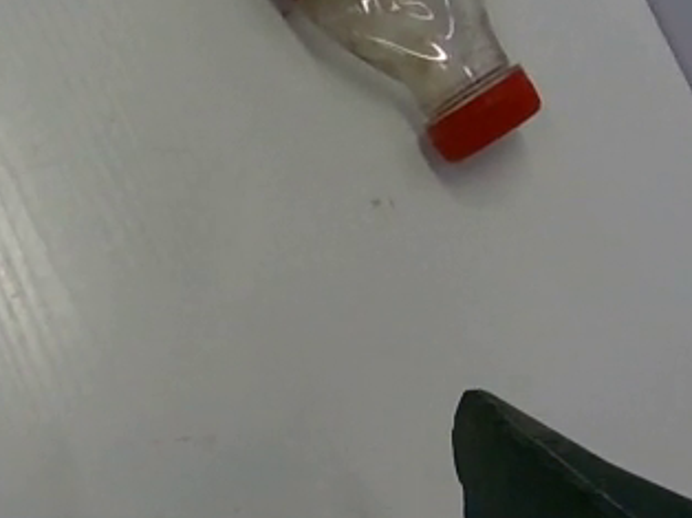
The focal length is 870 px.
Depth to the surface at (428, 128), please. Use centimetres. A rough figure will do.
32

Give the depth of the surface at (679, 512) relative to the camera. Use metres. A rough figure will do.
0.09

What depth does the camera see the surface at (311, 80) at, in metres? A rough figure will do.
0.33

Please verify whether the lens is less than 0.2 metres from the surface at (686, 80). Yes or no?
no

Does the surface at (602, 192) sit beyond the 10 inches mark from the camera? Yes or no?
yes

